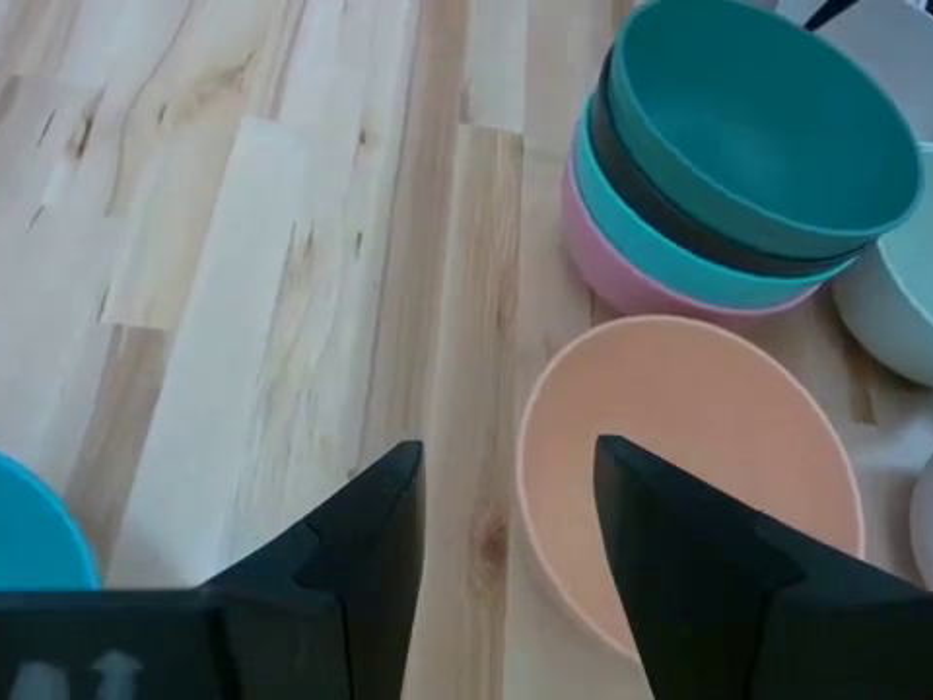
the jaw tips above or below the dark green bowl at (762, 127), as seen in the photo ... Below
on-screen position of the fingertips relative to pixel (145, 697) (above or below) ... Above
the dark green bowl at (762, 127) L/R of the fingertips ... Right
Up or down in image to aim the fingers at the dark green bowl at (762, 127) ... Up
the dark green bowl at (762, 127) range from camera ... 34.8 cm
